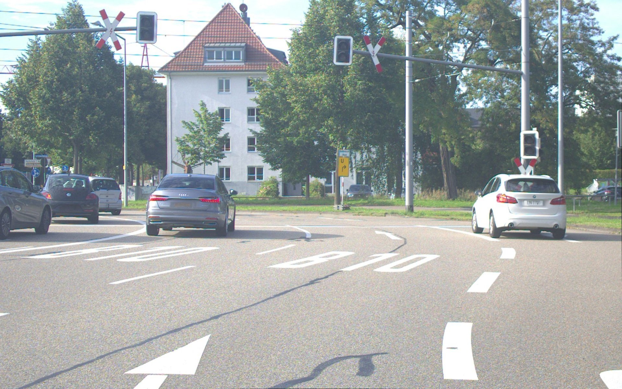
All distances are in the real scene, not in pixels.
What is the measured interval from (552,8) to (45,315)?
61.0 meters

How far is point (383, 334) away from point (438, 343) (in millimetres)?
582

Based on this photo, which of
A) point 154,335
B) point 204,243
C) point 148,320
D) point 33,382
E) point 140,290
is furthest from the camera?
point 204,243

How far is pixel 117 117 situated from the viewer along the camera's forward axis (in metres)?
64.8

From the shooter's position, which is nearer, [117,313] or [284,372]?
[284,372]

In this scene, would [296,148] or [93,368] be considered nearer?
[93,368]

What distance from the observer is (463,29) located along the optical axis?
181 feet

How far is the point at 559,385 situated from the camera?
8.06m

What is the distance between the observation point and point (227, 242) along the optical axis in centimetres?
2391

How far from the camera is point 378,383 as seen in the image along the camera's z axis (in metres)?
8.06

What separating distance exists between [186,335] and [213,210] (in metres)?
14.5

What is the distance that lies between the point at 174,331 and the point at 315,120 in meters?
46.5

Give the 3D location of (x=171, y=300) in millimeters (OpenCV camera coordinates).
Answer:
(-1609, 1279, 12976)

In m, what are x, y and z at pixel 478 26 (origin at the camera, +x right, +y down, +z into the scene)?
(8.44, -8.11, 55.13)

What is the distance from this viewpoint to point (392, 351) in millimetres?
9640

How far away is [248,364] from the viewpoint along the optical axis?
8.86 metres

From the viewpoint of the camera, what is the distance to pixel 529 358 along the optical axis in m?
9.27

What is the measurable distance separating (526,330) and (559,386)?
2667 mm

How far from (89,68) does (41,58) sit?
133 inches

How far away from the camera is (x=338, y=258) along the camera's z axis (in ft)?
64.3

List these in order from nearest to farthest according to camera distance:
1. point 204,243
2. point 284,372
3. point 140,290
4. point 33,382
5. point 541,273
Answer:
point 33,382 < point 284,372 < point 140,290 < point 541,273 < point 204,243

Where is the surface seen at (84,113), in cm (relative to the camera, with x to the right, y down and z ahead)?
(-1284, -437, 6335)

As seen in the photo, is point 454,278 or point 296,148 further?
point 296,148
